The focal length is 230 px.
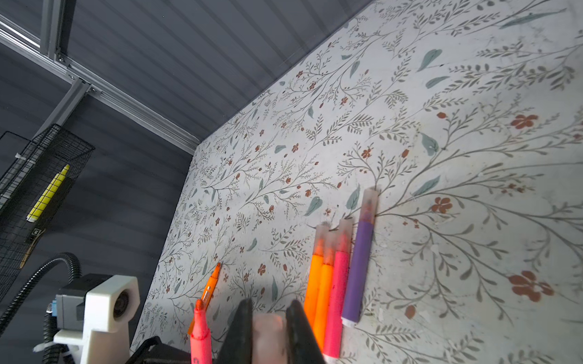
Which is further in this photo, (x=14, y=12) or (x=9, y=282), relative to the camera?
(x=14, y=12)

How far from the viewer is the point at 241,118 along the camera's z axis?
64.5 cm

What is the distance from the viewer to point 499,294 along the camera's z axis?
180mm

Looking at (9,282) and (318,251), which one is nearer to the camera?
(318,251)

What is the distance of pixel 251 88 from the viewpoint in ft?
2.182

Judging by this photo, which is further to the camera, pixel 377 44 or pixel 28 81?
pixel 28 81

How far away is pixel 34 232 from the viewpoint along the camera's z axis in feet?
1.313

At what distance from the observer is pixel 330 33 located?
0.529m

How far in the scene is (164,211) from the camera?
73.2 centimetres

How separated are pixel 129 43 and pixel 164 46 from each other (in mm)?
95

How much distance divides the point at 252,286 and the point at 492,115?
340 millimetres

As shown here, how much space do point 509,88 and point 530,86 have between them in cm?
1.3

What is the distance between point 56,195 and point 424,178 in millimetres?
649

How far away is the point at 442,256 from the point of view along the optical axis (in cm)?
21.0

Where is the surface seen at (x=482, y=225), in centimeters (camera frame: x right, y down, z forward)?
(15.3, 3.3, 20.2)

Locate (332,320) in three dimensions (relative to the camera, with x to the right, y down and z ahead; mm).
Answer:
(39, 129, 234)

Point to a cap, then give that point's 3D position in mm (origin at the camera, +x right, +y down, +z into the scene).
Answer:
(269, 352), at (-6, 46, 66)

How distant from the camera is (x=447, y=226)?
0.712 feet
